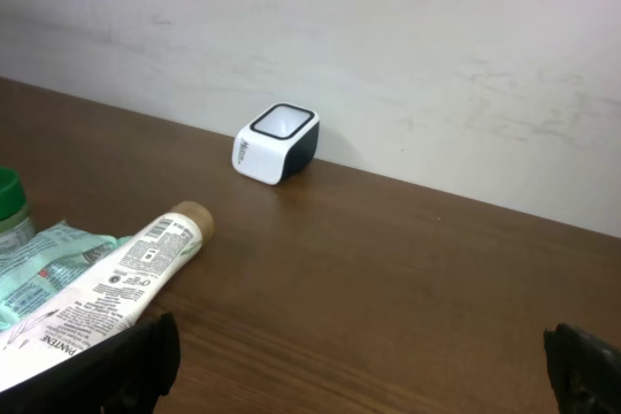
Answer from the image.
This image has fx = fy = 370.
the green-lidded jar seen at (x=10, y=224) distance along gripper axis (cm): 17.4
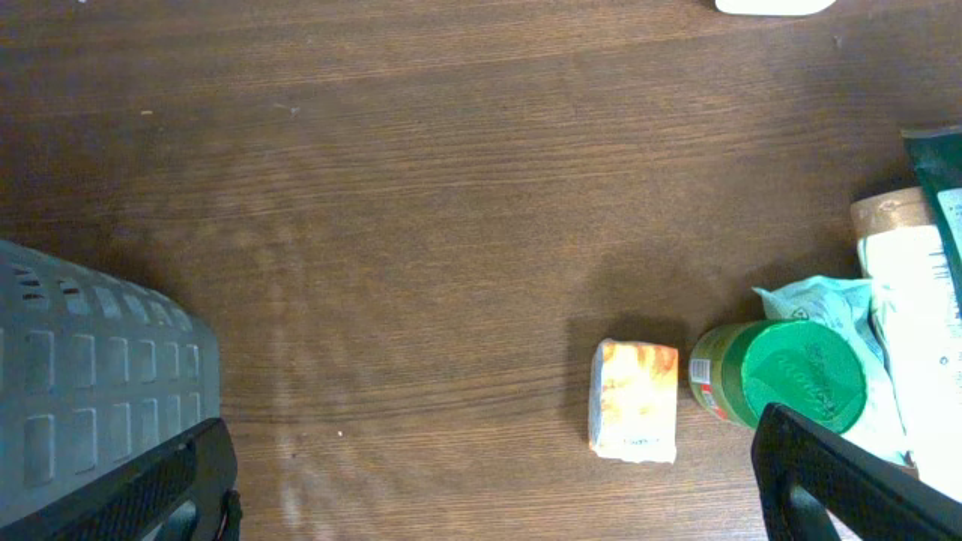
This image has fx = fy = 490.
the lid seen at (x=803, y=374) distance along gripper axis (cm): 14.1
